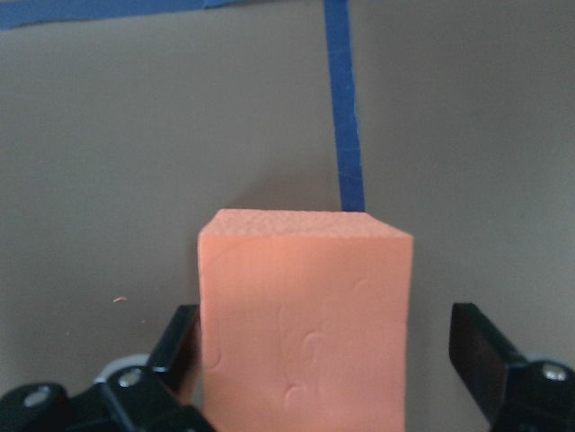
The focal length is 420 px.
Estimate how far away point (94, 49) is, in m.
0.16
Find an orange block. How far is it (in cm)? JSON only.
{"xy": [304, 290], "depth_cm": 11.5}
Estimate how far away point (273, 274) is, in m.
0.11
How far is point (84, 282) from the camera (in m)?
0.17
